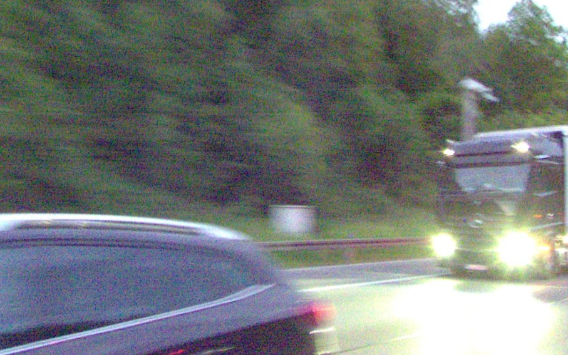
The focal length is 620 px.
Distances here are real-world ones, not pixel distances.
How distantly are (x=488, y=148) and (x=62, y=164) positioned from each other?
14875 millimetres

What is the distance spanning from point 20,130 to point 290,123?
13675 mm

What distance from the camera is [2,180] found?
1921cm

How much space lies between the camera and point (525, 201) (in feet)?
53.6

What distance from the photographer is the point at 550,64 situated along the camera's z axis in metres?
73.8

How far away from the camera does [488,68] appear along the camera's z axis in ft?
227

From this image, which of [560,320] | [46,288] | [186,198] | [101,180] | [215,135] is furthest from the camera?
[215,135]

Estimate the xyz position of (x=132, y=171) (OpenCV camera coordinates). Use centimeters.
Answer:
(-708, -27, 2838)

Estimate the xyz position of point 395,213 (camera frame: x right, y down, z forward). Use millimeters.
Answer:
(6599, 2146, 39167)

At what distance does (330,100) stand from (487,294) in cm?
3540

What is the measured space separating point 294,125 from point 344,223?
5250 millimetres

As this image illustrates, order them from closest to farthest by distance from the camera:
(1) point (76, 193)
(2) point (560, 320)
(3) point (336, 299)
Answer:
1. (2) point (560, 320)
2. (3) point (336, 299)
3. (1) point (76, 193)

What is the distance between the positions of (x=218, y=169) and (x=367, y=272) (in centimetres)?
1607

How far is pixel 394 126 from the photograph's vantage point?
46.0 m

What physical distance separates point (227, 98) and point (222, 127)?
6.23m

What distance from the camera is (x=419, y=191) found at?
45.6 m

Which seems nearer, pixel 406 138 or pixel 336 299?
pixel 336 299

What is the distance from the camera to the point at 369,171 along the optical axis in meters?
46.0

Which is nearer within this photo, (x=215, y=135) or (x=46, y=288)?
(x=46, y=288)

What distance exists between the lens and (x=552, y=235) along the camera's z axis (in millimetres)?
16927

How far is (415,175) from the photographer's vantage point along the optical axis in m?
45.2

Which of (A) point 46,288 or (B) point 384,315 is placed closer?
(A) point 46,288

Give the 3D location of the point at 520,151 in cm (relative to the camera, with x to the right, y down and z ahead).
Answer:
(580, -59, 1672)
